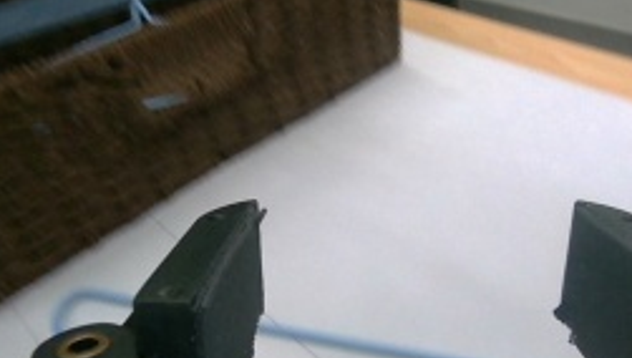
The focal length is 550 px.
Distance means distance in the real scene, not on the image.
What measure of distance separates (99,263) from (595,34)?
1.757 meters

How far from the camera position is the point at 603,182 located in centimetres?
32.5

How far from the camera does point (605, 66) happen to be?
465 mm

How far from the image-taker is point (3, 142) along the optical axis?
11.29 inches

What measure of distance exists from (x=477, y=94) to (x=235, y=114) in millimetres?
184

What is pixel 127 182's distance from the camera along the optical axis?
347 mm

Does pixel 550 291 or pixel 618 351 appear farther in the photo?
pixel 550 291

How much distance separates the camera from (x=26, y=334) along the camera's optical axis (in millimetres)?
302

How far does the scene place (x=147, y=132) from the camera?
34.0 cm

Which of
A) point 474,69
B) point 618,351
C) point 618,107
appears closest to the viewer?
point 618,351

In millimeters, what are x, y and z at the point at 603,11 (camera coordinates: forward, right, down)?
(1631, 879, -514)

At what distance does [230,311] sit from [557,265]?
0.250m

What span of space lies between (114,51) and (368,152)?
171 millimetres

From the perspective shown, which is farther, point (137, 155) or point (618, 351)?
point (137, 155)

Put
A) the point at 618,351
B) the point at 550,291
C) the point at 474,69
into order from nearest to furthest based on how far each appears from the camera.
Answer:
1. the point at 618,351
2. the point at 550,291
3. the point at 474,69

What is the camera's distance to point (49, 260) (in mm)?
330

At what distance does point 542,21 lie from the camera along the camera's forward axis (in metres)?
1.777

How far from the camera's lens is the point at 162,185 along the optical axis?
363 mm

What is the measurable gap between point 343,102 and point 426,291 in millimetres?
197

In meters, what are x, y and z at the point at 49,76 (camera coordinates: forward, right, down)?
(0.286, -0.131, -0.050)

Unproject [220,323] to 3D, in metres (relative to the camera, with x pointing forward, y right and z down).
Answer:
(0.075, -0.013, 0.020)

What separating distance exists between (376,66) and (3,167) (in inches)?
10.96

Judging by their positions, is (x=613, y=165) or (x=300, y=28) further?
(x=300, y=28)
